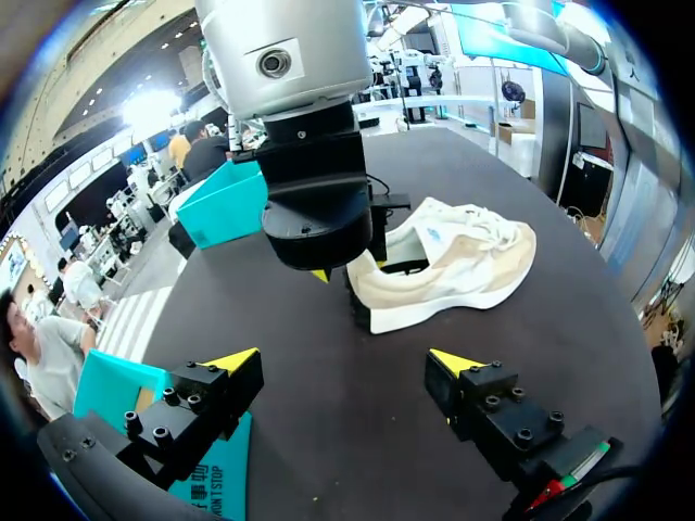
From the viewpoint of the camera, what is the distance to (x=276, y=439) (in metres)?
0.204

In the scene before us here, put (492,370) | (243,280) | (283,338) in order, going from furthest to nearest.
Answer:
(243,280) → (283,338) → (492,370)

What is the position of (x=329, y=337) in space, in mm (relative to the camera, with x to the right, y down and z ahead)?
(-21, 94, 294)

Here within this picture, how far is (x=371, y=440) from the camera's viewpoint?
0.619ft

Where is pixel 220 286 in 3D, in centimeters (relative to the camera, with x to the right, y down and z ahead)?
(-25.8, 4.1, 42.7)

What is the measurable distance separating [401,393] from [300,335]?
0.513 ft

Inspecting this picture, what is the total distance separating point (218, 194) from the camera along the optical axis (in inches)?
17.76

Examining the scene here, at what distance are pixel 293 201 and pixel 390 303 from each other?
0.529 ft

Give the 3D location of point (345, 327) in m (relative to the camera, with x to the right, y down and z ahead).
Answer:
(0.001, 0.082, 0.300)

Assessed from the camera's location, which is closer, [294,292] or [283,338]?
[283,338]

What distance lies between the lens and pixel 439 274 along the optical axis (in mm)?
219

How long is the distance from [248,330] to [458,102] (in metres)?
2.519

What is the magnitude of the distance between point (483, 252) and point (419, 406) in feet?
0.585

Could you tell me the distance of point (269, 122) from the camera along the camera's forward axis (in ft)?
0.372

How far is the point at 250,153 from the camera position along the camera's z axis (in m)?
0.148

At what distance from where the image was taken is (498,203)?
406mm

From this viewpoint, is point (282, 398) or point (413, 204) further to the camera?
point (413, 204)

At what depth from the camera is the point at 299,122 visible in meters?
0.113

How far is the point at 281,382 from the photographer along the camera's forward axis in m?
0.259

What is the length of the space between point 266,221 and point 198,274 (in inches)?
18.77

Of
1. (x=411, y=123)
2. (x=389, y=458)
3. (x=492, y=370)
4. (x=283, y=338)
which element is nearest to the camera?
(x=492, y=370)

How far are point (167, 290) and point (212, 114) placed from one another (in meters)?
5.241

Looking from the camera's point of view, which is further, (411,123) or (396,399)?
(411,123)
